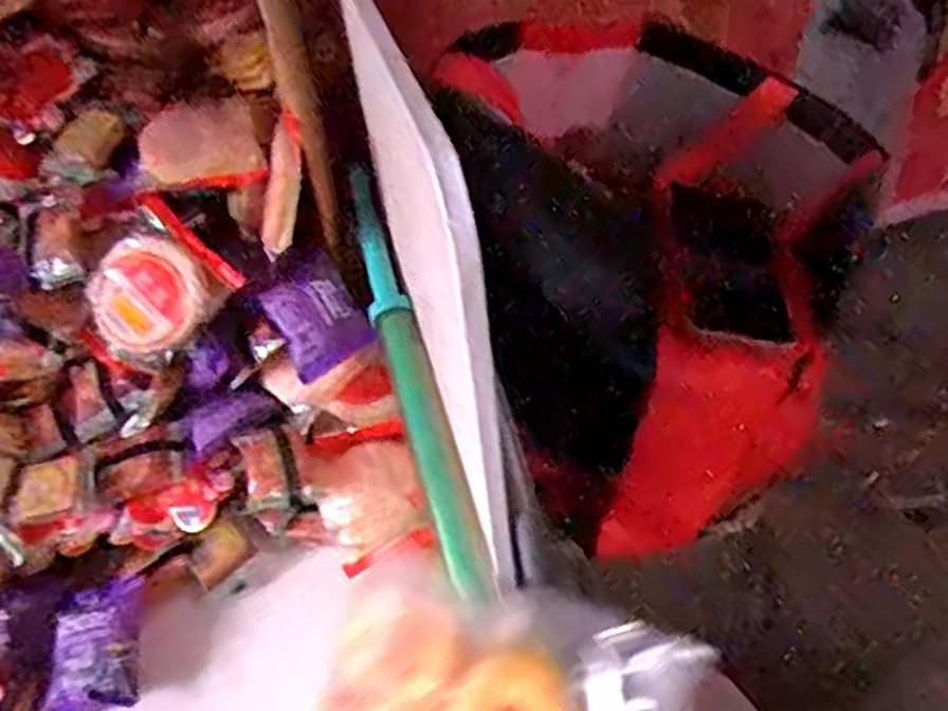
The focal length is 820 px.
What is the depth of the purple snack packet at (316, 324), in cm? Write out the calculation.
Endpoints: (282, 259), (347, 360)
Actual span ≈ 8.7 cm
Apparent span = √((347 - 282)² + (360 - 259)²) = 120 px
Distance from the camera = focal length × actual span / apparent span = 820 × 8.7 / 120 = 59.4 cm
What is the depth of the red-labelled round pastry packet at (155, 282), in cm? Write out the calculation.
Endpoints: (196, 234), (86, 349)
Actual span ≈ 11.7 cm
Apparent span = √((196 - 86)² + (349 - 234)²) = 159 px
Distance from the camera = focal length × actual span / apparent span = 820 × 11.7 / 159 = 60.3 cm
